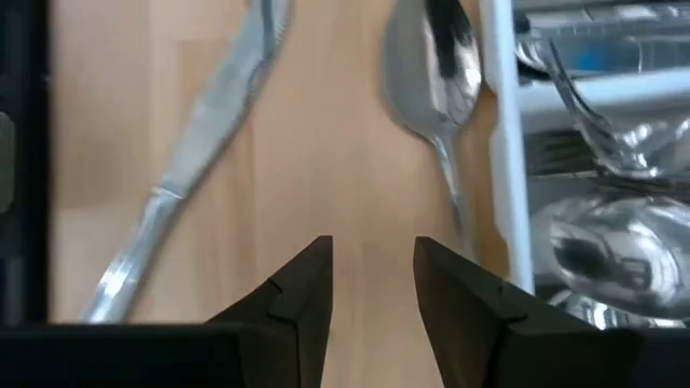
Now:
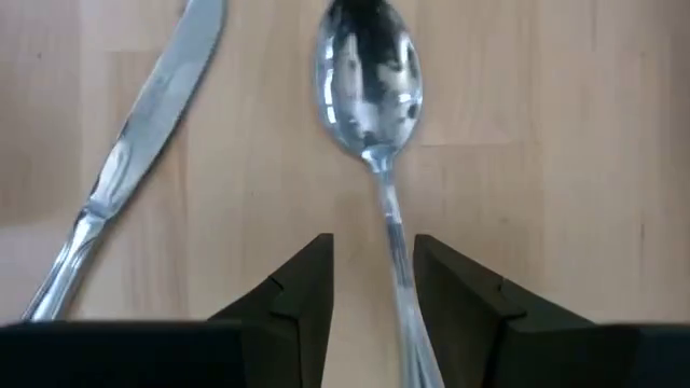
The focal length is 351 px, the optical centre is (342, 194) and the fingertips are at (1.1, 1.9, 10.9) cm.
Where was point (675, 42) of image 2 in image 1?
out of view
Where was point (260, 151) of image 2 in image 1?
[324, 135]
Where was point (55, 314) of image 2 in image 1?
[124, 296]
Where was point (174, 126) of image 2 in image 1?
[242, 112]
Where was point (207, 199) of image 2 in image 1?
[273, 181]
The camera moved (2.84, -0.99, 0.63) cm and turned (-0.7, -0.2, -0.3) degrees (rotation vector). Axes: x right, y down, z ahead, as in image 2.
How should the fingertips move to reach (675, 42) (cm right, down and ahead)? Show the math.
In image 1: out of view, so can't triangulate
Estimated depth: about 13.4 cm
Right of the camera: about 12.9 cm
Down from the camera: about -5.8 cm
From the fingertips = (right, down, depth) - fingertips = (12.9, -5.8, 13.4) - (1.1, 1.9, 10.9) = (11.8, -7.7, 2.5) cm
Between the fingers? no
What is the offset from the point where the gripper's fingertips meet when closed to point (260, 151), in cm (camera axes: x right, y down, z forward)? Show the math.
In image 1: (324, 135)
Lens distortion: small
With the camera's turn undone = (324, 135) rotated by (0.7, 0.2, 0.3) degrees = (326, 131)
Shift in x = 326 - 260 = 66 px
Pixels from centre = 326 - 342 = -16 px
Depth = (focal length * move right - pixels from centre * move ahead) / shift = (351 * 2.84 - (-16) * 0.63) / 66 = (996.84 - (-10.08)) / 66 = 1006.92 / 66 = 15.3 cm
Right of the camera = (x - centre x) * depth / focal length = (260 - 342) * 15.3 / 351 = -3.6 cm
Down from the camera = (y - centre y) * depth / focal length = (151 - 194) * 15.3 / 351 = -1.9 cm
From the fingertips = (right, down, depth) - fingertips = (-3.6, -1.9, 15.3) - (1.1, 1.9, 10.9) = (-4.7, -3.8, 4.4) cm
Between the fingers? no
